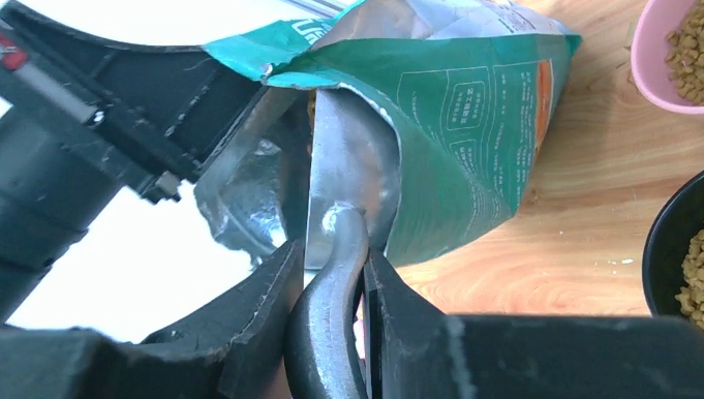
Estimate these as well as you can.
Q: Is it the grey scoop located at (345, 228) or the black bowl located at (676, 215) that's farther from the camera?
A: black bowl
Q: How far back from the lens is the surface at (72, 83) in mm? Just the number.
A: 176
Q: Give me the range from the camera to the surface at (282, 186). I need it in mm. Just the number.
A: 250
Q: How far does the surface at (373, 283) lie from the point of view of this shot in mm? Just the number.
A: 106
